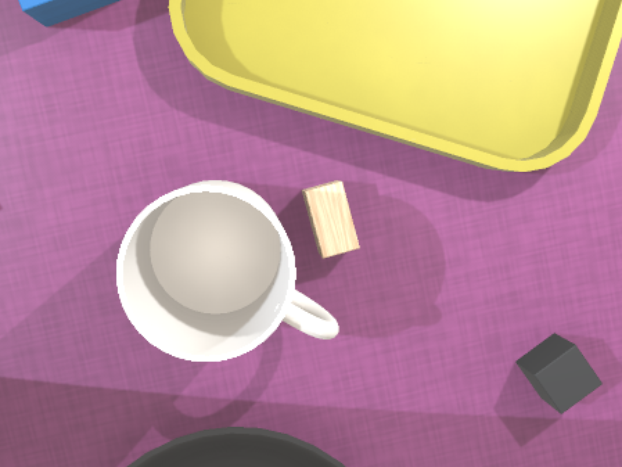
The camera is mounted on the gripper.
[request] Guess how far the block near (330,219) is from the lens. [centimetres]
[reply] 44.0 cm
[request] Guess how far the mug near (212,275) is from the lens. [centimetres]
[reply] 46.0 cm
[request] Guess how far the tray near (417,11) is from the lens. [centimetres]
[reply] 45.7 cm
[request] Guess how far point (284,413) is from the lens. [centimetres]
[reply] 47.7 cm
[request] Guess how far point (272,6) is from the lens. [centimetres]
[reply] 44.9 cm
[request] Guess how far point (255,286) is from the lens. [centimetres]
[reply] 46.3 cm
